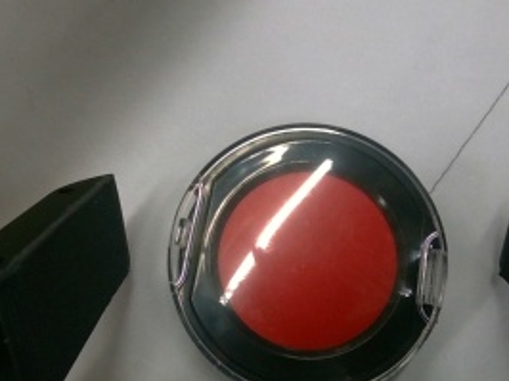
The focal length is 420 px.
For the red disc, the width is 4 cm.
